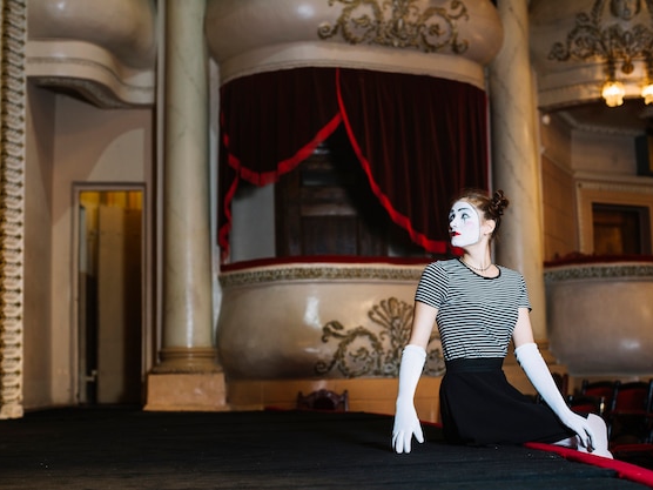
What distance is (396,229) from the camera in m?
8.92

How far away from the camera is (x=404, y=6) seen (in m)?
8.12

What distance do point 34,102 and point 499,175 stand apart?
13.4 feet

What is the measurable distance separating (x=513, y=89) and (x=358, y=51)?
1.52 meters

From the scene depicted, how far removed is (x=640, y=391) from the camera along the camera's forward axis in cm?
652

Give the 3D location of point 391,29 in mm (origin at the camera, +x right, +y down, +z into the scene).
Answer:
(533, -1756, 8143)

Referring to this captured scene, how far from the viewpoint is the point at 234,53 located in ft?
27.5

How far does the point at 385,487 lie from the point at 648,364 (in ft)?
21.1

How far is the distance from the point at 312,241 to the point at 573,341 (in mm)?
2440

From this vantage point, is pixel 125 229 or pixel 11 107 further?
pixel 125 229

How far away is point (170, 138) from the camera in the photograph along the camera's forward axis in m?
8.34

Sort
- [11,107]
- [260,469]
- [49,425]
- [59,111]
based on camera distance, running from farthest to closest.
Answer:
[59,111], [11,107], [49,425], [260,469]

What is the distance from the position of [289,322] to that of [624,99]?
3.89 m

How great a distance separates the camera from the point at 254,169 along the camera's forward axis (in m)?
8.01

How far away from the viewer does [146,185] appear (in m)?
9.14

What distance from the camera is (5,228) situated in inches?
292

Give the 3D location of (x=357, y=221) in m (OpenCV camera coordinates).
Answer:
(0.28, -0.21, 8.86)

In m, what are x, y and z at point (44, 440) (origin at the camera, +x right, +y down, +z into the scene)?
(-1.37, 0.95, 4.87)

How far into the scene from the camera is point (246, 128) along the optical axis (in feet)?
26.7

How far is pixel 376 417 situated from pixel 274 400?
83.4 inches

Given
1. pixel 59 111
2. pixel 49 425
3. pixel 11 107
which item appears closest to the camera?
pixel 49 425

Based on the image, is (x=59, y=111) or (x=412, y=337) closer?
(x=412, y=337)

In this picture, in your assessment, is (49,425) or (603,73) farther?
(603,73)
